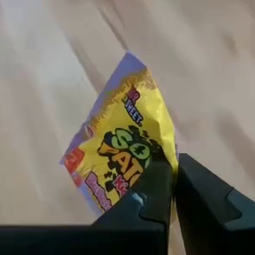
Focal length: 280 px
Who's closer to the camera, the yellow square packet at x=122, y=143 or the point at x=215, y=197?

point at x=215, y=197

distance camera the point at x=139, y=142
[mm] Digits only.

110

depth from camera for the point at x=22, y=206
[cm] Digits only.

24.4

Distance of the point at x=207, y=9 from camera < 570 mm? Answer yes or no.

Yes

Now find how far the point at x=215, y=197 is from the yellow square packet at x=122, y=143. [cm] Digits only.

5.3

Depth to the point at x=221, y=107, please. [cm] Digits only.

23.1

